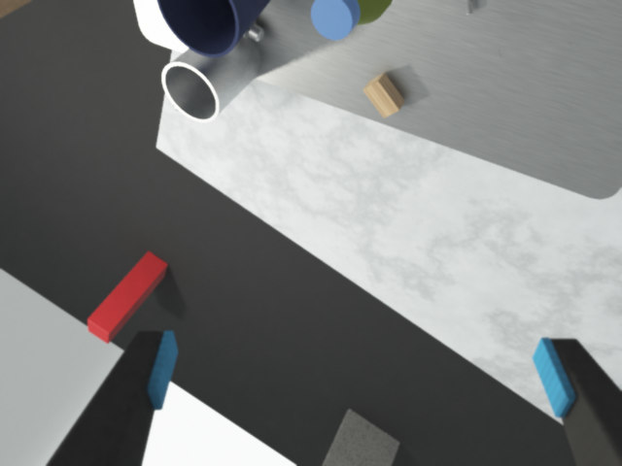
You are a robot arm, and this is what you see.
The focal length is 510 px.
Tell me the distance between the camera and the mug located at <216, 74>. Answer in mm. Leave out the unit.
518
Say which is more distant from the camera: the block located at <384, 95> or the spot at pixel <12, 124>.
spot at pixel <12, 124>
depth from camera for the spot at pixel <454, 172>
Answer in mm. Leave out the unit.
559
Which is the more distant of the spot at pixel <614, 373> and the spot at pixel <365, 5>?
spot at pixel <614, 373>
which is nearer, the spot at pixel <242, 249> or the spot at pixel <234, 157>
spot at pixel <234, 157>
So how far away from us is the spot at pixel <129, 222> in this picture? Answer in mm. Leave out the unit.
2631
